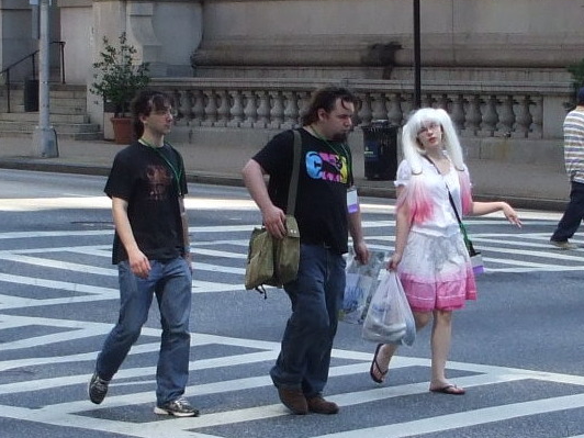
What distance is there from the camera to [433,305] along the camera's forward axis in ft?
33.9

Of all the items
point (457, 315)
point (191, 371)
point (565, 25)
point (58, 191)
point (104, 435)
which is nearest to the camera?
point (104, 435)

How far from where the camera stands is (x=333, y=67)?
36760 mm

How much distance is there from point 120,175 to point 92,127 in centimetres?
2804

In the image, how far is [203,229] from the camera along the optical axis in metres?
20.0

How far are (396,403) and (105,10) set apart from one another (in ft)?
93.4

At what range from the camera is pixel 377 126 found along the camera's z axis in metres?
28.0

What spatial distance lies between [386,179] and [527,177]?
84.4 inches

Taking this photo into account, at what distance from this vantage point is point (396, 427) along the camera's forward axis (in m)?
9.29

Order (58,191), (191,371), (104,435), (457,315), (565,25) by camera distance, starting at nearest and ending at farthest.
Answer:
1. (104,435)
2. (191,371)
3. (457,315)
4. (58,191)
5. (565,25)

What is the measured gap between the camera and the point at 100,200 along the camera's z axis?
23.9 metres

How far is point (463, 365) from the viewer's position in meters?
11.3

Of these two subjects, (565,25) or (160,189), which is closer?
(160,189)

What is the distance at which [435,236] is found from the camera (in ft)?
33.9

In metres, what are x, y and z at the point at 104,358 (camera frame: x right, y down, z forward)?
(-0.99, 0.74, 9.67)

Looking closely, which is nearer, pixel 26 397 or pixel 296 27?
pixel 26 397

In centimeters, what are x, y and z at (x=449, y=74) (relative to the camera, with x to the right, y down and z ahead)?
(298, -274, 3451)

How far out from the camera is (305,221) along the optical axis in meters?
9.52

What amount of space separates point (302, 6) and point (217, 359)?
1067 inches

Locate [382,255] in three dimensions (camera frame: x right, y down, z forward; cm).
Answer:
(51, 20, 1020)

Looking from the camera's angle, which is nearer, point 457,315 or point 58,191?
point 457,315

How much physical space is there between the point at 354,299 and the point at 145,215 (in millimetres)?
1344

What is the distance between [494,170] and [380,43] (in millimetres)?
7523
